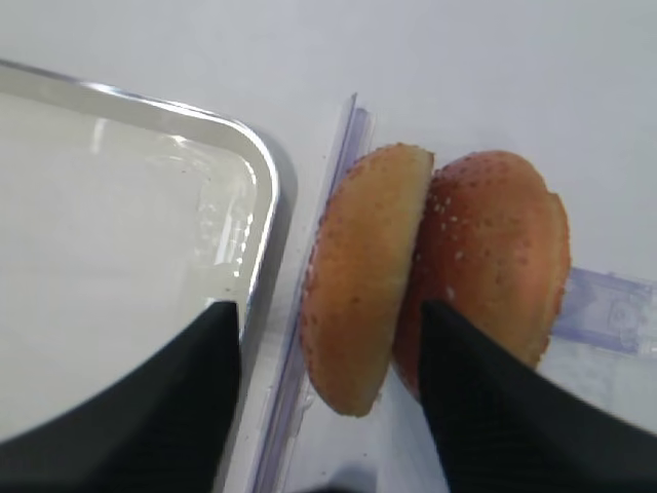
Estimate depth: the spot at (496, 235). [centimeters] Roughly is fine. 14
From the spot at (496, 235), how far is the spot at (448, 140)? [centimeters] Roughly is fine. 10
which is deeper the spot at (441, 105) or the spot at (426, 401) spot at (441, 105)
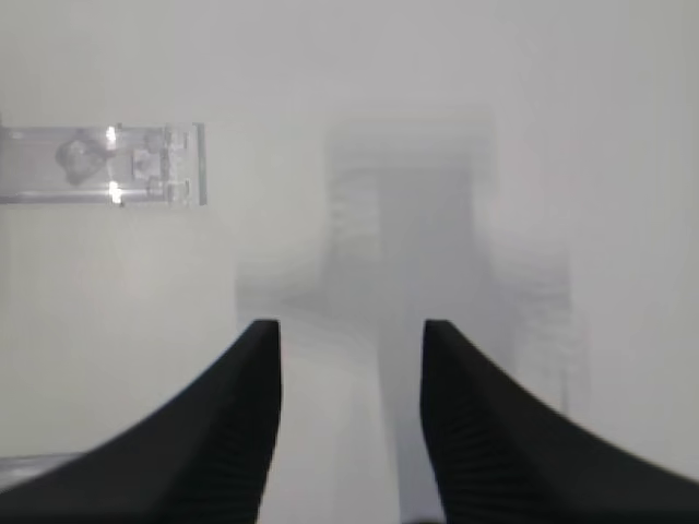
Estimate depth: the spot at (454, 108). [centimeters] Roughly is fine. 26
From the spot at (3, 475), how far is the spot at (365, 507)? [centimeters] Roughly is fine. 17
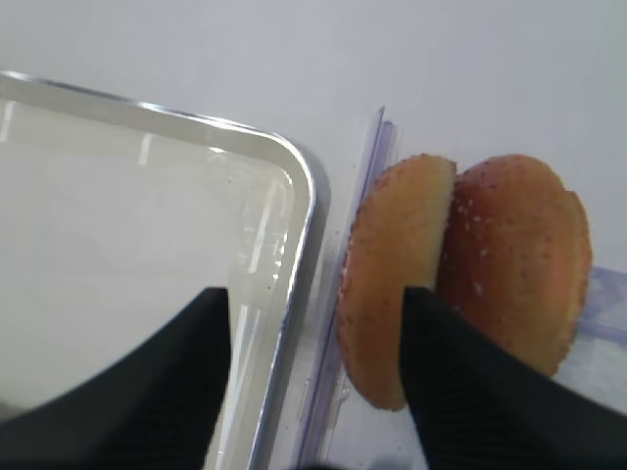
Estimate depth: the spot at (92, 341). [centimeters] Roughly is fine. 24
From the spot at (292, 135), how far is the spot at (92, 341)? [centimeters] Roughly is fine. 14
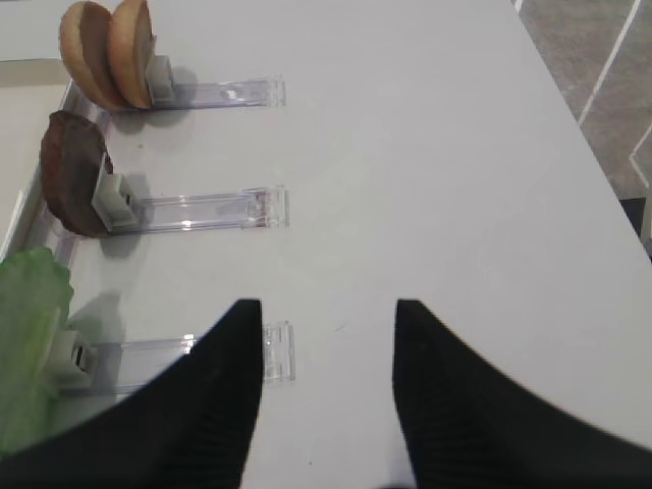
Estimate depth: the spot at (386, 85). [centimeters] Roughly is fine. 50
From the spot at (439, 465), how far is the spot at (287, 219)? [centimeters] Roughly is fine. 33
